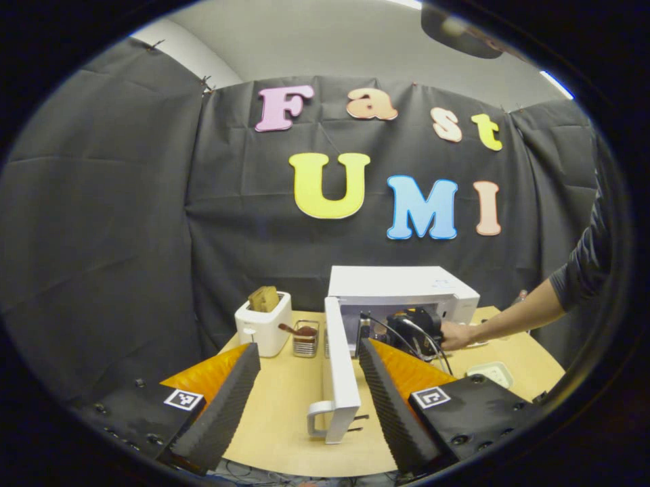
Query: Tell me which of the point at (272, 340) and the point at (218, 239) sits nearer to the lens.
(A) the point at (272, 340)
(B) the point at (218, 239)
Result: (A)
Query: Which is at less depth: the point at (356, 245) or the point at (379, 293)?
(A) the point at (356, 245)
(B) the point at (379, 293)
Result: (B)
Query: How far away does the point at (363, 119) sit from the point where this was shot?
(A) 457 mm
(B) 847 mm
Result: (B)
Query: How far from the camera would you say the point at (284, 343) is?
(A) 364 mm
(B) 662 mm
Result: (B)
